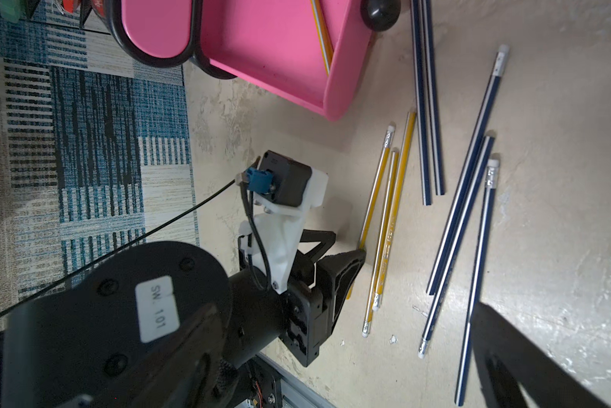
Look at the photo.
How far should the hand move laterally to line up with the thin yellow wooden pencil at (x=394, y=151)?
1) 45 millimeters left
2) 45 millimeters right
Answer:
2
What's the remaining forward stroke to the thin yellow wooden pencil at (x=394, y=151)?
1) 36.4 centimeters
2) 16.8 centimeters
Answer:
2
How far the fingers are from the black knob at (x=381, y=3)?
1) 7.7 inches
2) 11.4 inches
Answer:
1
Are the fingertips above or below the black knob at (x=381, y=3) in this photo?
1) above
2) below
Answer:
2
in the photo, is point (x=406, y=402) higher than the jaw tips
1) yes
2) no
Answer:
2
